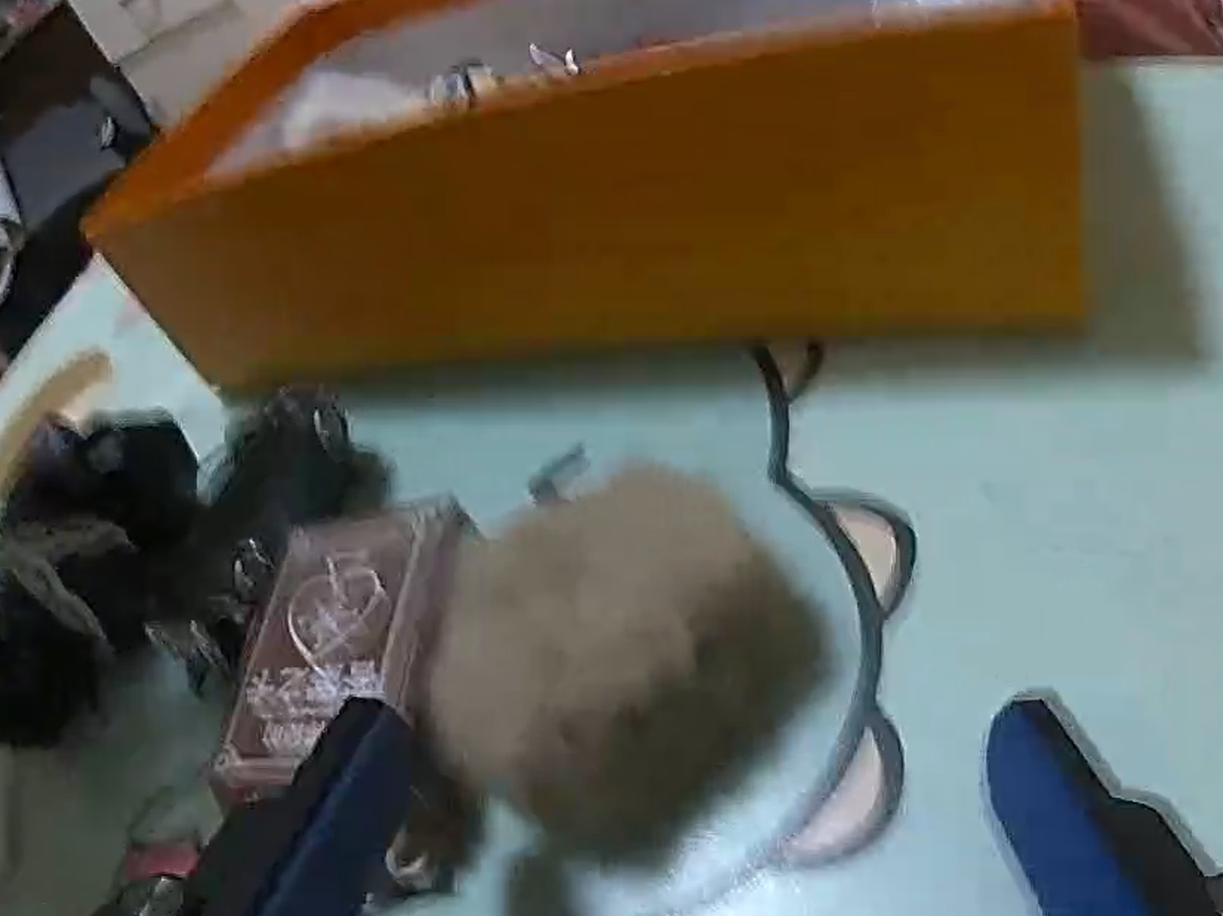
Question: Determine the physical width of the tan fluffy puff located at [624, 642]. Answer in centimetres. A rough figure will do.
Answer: That'd be about 5 centimetres.

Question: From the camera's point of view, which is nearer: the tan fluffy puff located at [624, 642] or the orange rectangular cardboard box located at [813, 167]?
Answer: The tan fluffy puff is nearer.

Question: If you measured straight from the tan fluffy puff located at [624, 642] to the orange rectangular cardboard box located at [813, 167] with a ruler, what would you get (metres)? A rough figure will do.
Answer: approx 0.08 metres

